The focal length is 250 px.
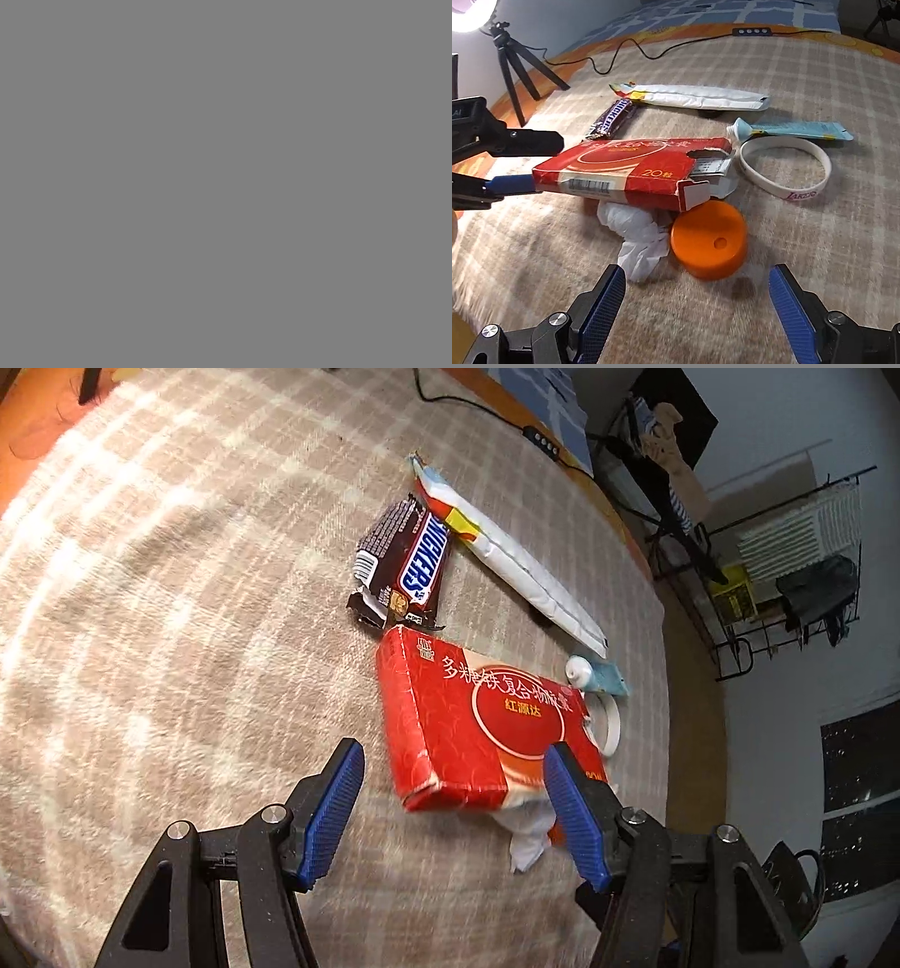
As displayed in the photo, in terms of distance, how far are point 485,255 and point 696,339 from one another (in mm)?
257

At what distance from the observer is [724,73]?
0.302m

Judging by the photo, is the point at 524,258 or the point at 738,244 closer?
the point at 738,244

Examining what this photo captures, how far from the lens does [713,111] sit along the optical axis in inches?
10.02

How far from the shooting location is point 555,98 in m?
0.416

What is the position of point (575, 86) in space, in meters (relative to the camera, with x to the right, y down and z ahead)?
(-0.185, -0.176, 0.418)

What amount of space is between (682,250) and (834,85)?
10.22 inches

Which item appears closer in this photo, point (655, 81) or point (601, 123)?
point (601, 123)

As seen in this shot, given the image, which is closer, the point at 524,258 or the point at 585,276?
the point at 585,276

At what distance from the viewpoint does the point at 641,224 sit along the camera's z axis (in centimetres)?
16.3

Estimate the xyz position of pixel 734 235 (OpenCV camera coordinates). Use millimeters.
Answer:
(33, 30, 141)

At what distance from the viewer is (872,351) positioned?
0.160 feet

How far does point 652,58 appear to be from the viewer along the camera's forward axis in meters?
0.394

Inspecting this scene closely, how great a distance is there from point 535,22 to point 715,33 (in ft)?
2.661

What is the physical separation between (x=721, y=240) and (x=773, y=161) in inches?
3.63

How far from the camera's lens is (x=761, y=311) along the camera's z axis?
12.9 centimetres

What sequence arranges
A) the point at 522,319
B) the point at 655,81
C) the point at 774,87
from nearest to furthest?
1. the point at 522,319
2. the point at 774,87
3. the point at 655,81

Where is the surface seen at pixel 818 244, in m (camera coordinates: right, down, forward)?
(0.093, 0.040, 0.143)

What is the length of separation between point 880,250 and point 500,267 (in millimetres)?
335

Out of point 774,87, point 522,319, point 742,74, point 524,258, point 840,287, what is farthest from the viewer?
point 742,74

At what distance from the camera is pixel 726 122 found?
238 millimetres

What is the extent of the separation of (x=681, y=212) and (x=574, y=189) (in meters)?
0.077

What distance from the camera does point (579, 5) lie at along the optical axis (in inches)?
35.69
